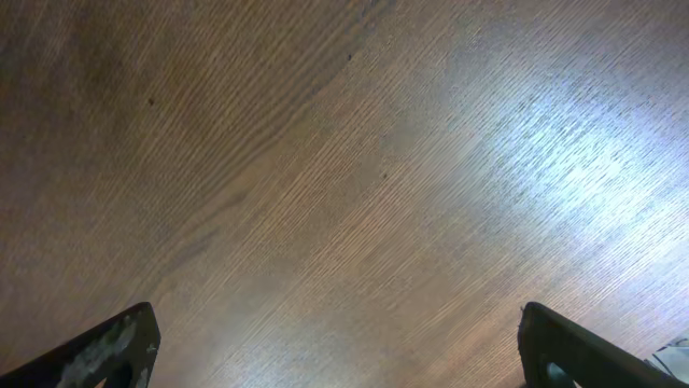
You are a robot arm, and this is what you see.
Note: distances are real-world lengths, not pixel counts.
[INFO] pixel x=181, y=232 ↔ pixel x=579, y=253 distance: 30.3 centimeters.
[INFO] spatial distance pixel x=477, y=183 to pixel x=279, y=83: 15.0 centimeters.
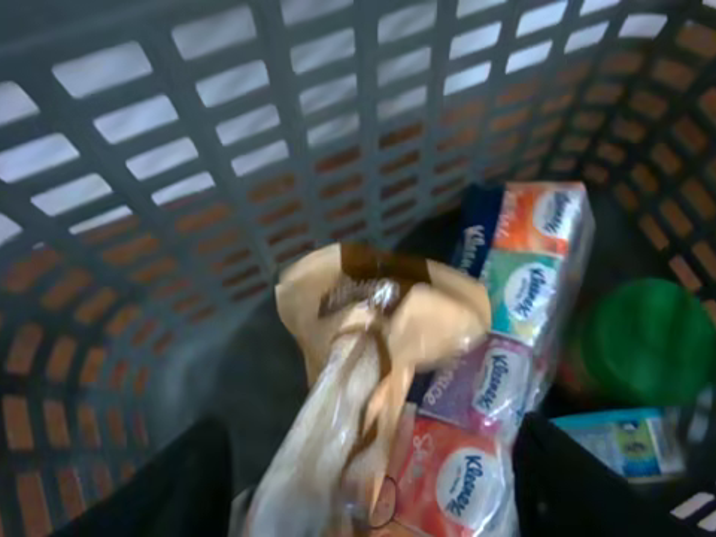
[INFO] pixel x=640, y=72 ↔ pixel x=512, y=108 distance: 8.1 centimeters.
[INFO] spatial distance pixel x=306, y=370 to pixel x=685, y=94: 28.2 centimeters.
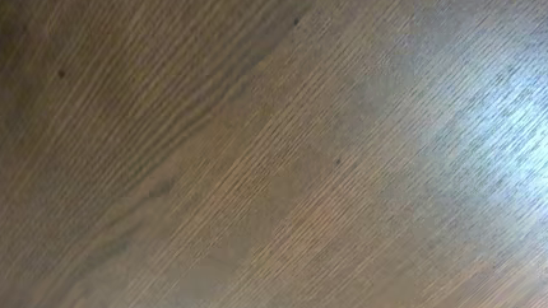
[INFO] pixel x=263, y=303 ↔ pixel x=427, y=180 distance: 13.3 centimeters.
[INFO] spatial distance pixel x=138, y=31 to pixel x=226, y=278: 15.5 centimeters.
